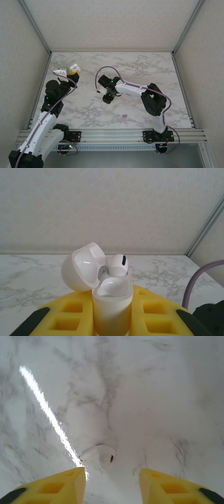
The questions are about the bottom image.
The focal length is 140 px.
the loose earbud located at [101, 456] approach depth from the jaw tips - 3.4 centimeters
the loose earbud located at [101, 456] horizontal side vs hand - left
